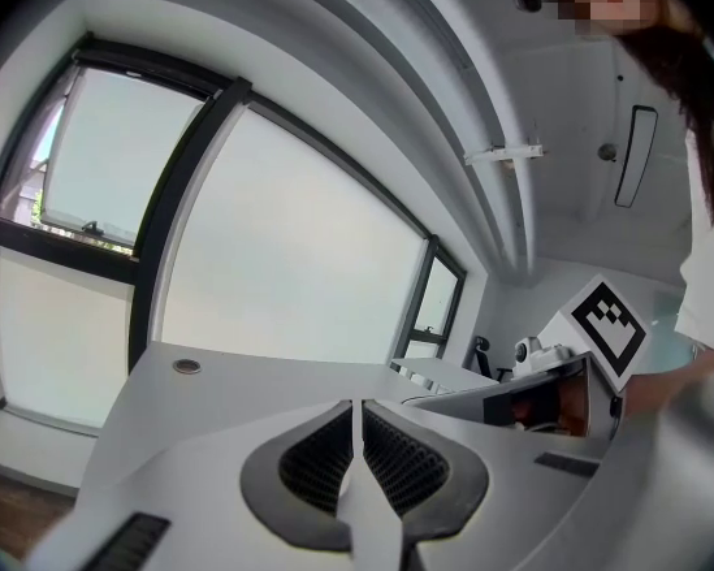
**What's the z-distance of the surface at (393, 252) from the camera? No need to be exact. Tell me briefly.**
Depth: 1.4 m.

**Next: the surface at (363, 254) or the surface at (340, 154), which is closer to the camera? Answer in a sentence.**
The surface at (340, 154) is in front.

**Depth of the surface at (367, 331) from the viewer? No need to be exact. Tell me briefly.**
Somewhere near 1.4 m.

**I need the actual distance from the surface at (393, 252) to the surface at (367, 331), not the on-screen one. No need to be exact. Tell me briefly.**
Around 0.6 m, point to point.

**What's the camera's distance to the surface at (319, 345)? No need to be exact. Answer in a sentence.**
I'd say 1.1 m.

**Is the surface at (254, 303) in front of the surface at (454, 246), as seen from the camera? Answer yes or no.**
yes

